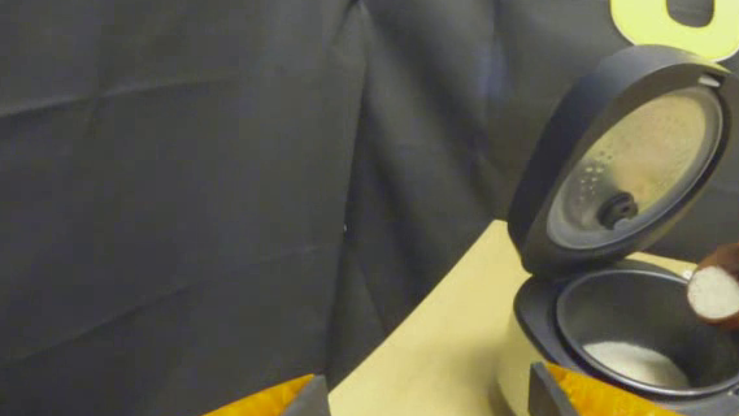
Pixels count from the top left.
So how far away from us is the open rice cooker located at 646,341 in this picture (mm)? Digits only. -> 393
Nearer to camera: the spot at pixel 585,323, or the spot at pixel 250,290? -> spot at pixel 585,323
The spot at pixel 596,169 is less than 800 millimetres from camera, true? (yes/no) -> yes
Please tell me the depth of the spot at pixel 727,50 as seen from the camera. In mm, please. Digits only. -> 537
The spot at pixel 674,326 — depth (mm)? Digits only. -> 363
